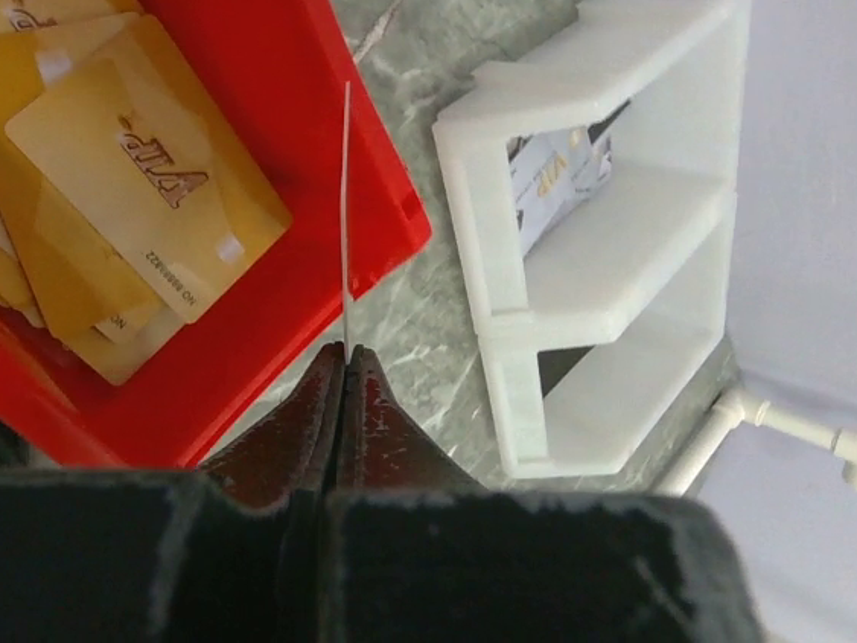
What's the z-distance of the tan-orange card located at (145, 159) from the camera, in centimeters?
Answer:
20.0 cm
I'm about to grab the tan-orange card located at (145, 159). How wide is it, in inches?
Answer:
2.1 in
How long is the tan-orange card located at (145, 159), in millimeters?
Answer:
83 mm
